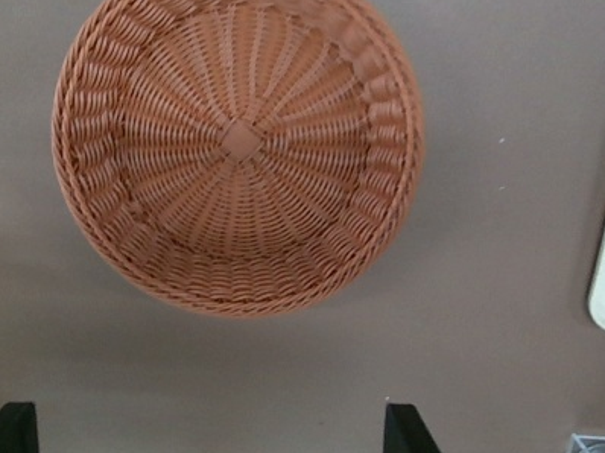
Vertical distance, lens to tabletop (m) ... 0.514
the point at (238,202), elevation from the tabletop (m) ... 0.015
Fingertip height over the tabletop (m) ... 0.375
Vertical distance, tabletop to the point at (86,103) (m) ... 0.041
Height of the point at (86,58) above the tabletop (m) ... 0.052
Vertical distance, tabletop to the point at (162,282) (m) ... 0.054
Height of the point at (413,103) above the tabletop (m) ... 0.058
